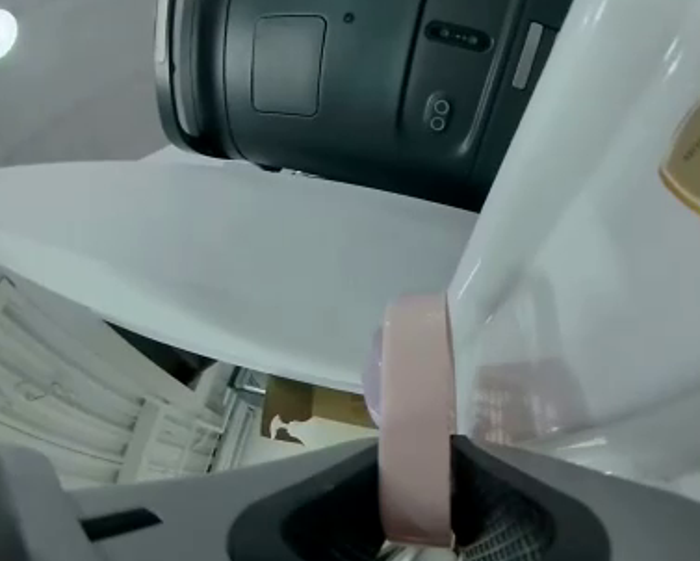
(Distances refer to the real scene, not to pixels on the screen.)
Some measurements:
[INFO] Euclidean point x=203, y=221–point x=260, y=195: 9.7 cm
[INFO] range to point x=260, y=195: 45.8 cm
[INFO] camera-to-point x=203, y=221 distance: 43.8 cm
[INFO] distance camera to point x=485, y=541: 6.0 cm
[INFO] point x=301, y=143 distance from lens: 48.8 cm
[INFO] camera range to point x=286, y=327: 40.9 cm
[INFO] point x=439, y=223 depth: 41.5 cm
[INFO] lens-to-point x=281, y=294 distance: 41.2 cm
